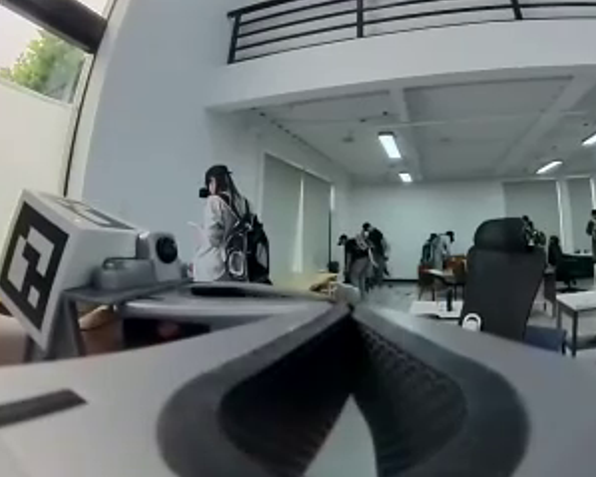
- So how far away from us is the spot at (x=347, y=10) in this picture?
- 2378 millimeters
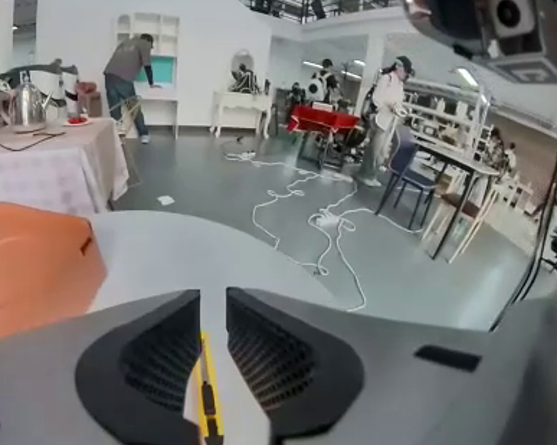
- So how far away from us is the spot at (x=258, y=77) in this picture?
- 3291 millimeters
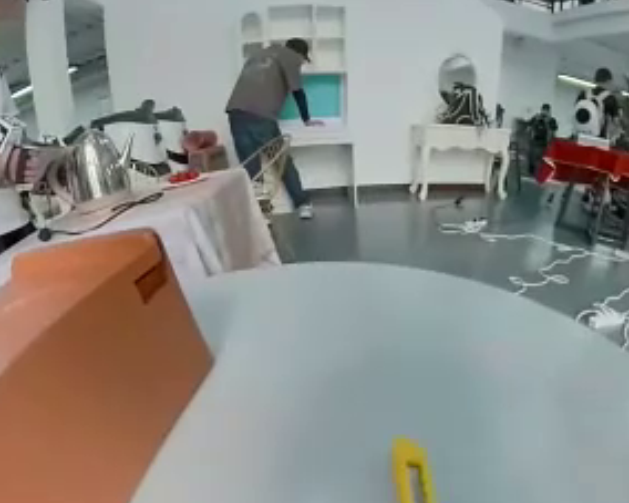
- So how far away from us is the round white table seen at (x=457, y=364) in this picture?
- 152 millimeters
